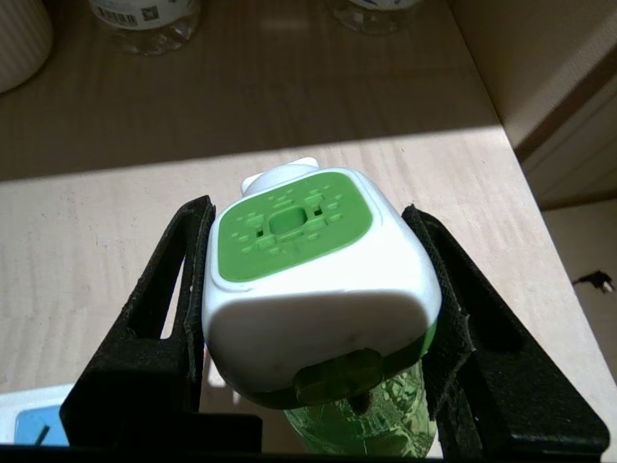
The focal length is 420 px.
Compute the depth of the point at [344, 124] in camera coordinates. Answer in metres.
0.266
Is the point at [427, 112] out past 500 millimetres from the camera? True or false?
False
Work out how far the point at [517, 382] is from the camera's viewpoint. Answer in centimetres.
6.8
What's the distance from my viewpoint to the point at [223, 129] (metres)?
0.256
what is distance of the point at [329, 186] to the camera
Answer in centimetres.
9.4
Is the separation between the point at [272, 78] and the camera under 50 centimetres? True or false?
True
